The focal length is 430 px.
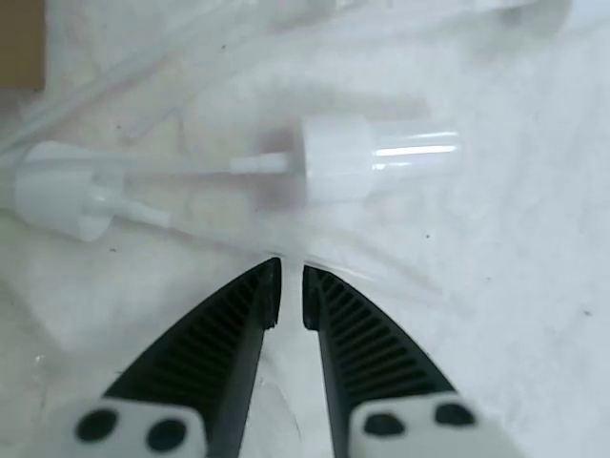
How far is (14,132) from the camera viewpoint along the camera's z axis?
13.7cm

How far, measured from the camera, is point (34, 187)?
134 millimetres

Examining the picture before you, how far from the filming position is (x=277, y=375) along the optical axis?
0.166 meters

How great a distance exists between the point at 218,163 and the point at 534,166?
0.114 m

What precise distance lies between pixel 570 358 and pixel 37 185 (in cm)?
20.8

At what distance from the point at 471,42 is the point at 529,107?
32mm

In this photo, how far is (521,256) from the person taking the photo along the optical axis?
6.55 inches

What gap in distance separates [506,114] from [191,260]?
0.123m

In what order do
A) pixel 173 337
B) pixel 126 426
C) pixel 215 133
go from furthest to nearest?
pixel 215 133
pixel 173 337
pixel 126 426

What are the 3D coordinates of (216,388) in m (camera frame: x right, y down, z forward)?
(-0.020, 0.033, 0.088)

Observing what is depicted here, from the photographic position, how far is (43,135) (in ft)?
0.457

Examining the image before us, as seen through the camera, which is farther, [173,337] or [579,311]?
[579,311]

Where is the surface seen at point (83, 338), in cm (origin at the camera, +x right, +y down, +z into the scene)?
(-8.1, 3.8, 15.2)

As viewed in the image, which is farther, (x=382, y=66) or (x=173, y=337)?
(x=382, y=66)

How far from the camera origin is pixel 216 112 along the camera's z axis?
0.141 m

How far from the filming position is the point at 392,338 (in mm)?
103

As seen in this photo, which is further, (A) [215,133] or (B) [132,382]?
(A) [215,133]

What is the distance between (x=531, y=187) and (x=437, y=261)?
1.73 inches

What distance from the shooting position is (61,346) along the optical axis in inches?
5.97

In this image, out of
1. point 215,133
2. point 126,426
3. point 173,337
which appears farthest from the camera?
point 215,133

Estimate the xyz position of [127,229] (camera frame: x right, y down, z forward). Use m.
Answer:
(-0.064, 0.000, 0.150)

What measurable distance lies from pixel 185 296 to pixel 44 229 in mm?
52

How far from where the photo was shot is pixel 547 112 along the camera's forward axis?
155 millimetres
